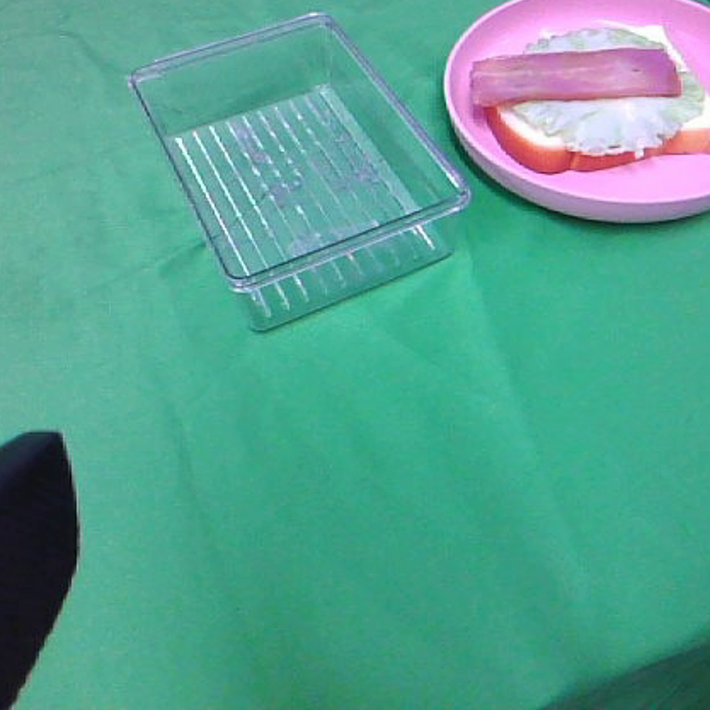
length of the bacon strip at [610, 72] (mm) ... 125
